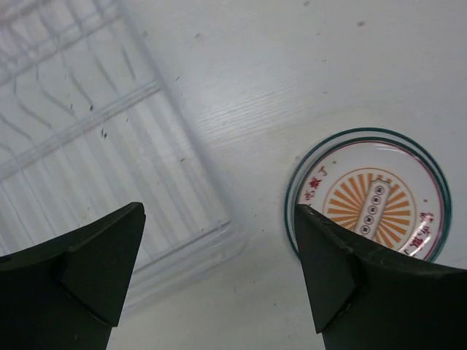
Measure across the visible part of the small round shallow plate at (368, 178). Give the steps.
Real size ≈ 19.2 cm
Edge pixels: (288, 187), (449, 197)
Size in the image = √((449 - 288)² + (197 - 187)²) = 161 px
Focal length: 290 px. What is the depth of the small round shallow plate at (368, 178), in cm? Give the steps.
Depth = focal length × real size / size in the image = 290 × 19.2 / 161 = 34.6 cm
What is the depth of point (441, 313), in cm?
5.0
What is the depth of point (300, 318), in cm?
36.6
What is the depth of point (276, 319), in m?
0.37
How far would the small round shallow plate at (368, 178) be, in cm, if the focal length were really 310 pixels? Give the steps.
Depth = focal length × real size / size in the image = 310 × 19.2 / 161 = 37.0 cm
